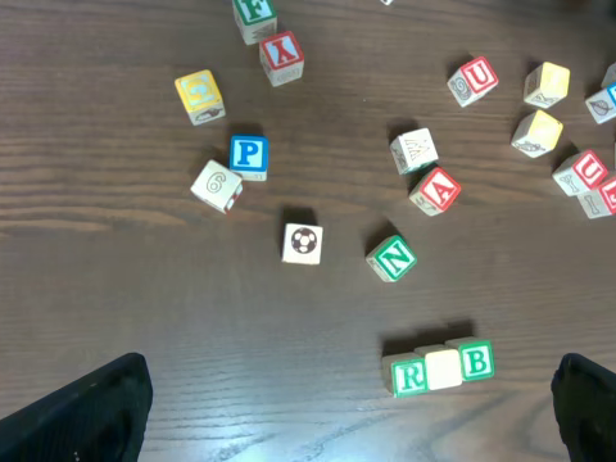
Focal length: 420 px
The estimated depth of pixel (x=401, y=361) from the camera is three hundred thirty-nine millimetres.
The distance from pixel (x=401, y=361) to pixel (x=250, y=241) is one hundred sixty-two millimetres.
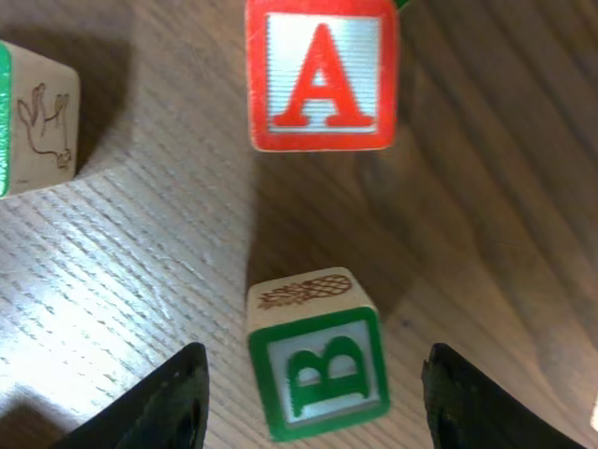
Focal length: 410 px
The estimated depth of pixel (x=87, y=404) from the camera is one hundred twenty millimetres.
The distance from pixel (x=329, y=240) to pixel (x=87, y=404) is eighty-six millimetres.
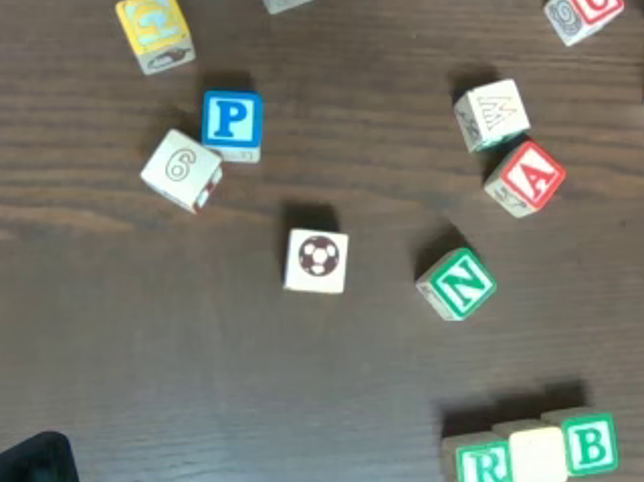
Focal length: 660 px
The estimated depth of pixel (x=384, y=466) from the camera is three hundred sixty-one millimetres.
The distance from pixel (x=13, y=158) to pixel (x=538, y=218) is two hundred ninety-six millimetres.
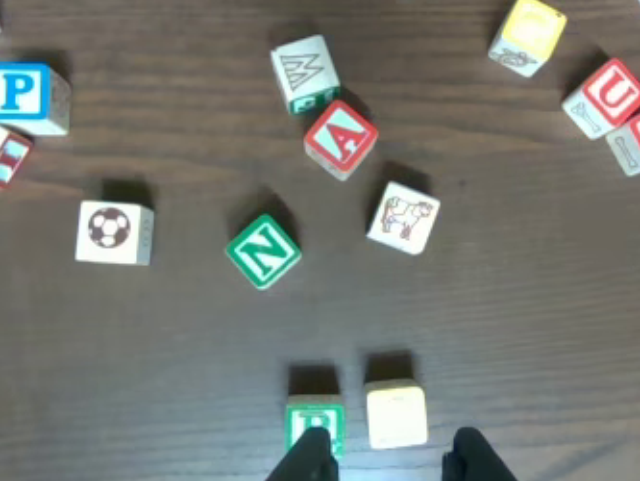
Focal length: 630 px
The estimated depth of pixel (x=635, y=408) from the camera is three hundred fifty-three millimetres.
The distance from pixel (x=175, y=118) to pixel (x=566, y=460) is three hundred millimetres.
